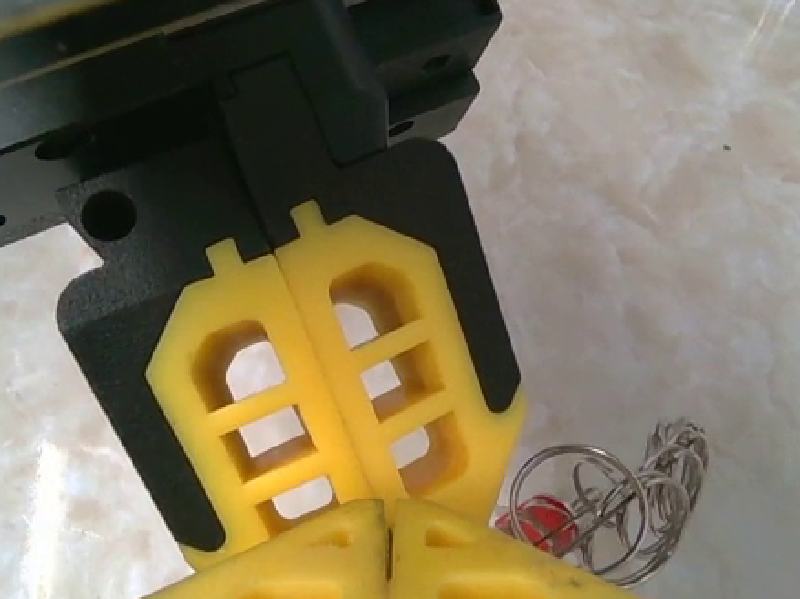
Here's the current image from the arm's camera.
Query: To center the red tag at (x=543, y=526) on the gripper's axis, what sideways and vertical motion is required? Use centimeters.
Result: Right by 6.7 centimeters / down by 16.1 centimeters
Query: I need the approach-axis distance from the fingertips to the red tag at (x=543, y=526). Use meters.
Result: 0.159 meters
